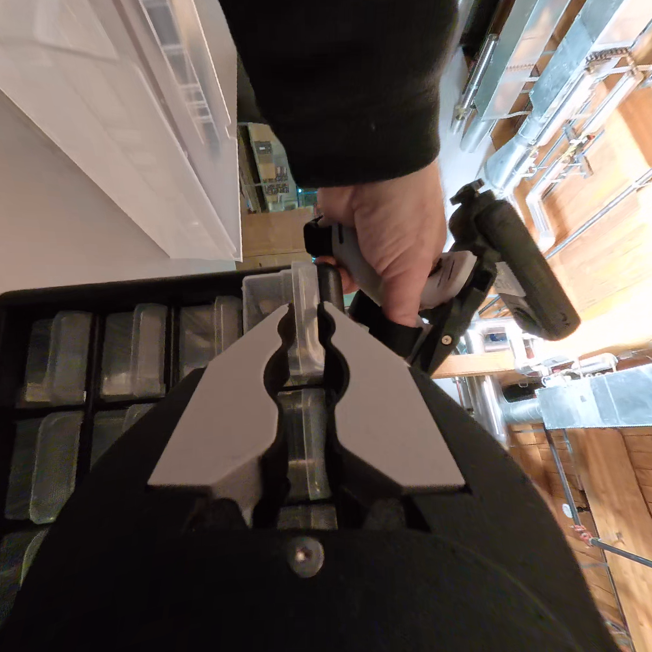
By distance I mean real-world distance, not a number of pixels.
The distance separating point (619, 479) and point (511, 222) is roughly 3.682m.
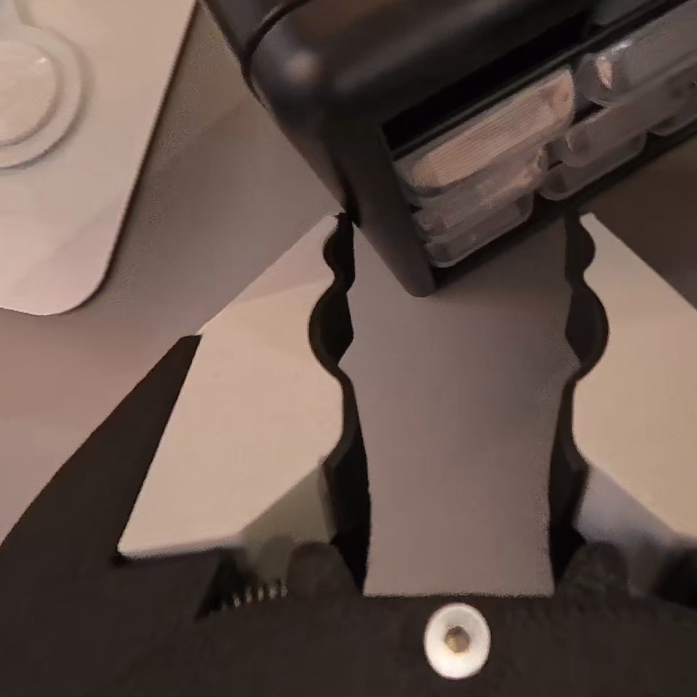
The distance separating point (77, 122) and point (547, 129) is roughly 0.287m.
